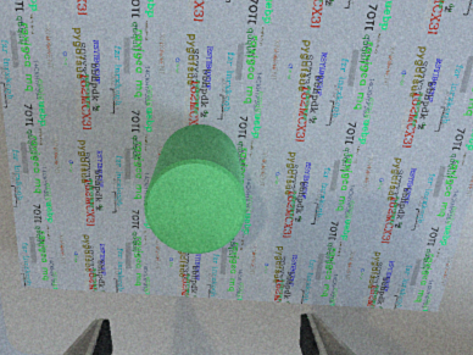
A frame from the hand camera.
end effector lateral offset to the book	right 46 mm
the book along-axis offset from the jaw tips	81 mm
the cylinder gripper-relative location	left 3 mm, up 49 mm, forward 21 mm
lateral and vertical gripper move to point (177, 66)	left 13 mm, up 88 mm
